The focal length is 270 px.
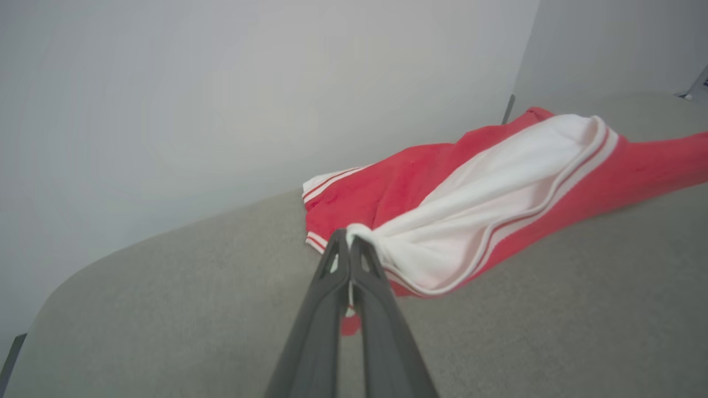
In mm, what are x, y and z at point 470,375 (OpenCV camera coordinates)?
(92, 144, 207)

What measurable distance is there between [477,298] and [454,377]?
7.0 centimetres

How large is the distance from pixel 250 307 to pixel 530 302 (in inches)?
10.39

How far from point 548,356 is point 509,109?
1.704ft

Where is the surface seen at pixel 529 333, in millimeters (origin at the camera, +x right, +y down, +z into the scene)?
(147, 119, 220)

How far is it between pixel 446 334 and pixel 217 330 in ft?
0.707

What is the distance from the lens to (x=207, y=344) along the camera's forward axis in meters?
0.254

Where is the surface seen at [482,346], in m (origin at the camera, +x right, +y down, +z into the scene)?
(0.106, 0.128, 0.219)

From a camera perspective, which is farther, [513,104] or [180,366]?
[513,104]

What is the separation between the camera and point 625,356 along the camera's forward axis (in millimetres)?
200

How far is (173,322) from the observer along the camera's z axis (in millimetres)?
276

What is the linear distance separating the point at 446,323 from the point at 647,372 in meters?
0.154

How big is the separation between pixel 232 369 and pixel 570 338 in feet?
0.944

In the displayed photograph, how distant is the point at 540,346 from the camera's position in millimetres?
213

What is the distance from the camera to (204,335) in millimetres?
261

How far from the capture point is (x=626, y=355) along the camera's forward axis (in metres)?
0.200

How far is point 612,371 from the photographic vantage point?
0.639ft

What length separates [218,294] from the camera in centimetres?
29.0

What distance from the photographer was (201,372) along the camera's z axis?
0.237 metres

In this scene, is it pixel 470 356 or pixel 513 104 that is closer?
pixel 470 356

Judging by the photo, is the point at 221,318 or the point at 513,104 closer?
the point at 221,318
